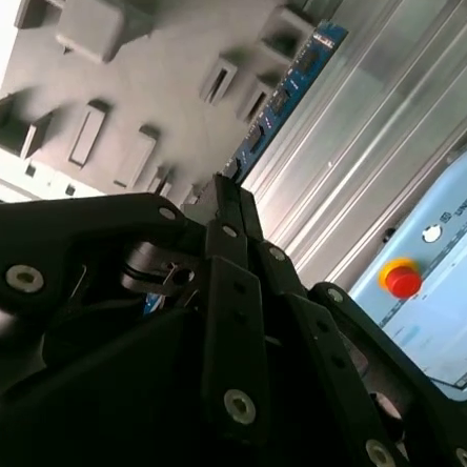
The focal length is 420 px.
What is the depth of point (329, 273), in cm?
44.1
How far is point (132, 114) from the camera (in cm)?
35.5
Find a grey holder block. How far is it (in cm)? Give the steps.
Location: (219, 79)
Edge pixels: (206, 101), (229, 62)
Size in pixels = √((229 − 206)² + (101 − 62)²) = 45 px
Actual size ≈ 3.4 cm
Depth = focal length × actual size ÷ size in pixels = 420 × 3.4 ÷ 45 = 31.7 cm
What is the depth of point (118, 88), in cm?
34.5
